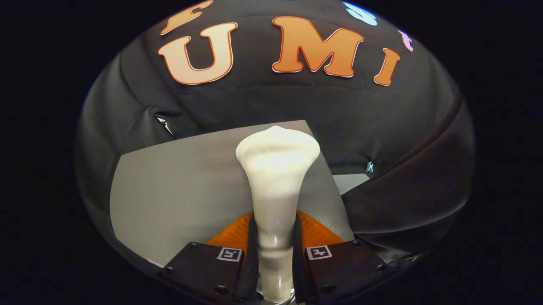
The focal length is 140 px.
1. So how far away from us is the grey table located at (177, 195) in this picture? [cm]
approximately 15.9 cm
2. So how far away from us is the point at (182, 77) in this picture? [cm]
approximately 43.4 cm
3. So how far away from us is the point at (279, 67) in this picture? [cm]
approximately 46.6 cm
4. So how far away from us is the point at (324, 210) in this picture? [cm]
approximately 15.2 cm
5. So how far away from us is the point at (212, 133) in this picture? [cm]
approximately 23.5 cm
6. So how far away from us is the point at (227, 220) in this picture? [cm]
approximately 14.4 cm
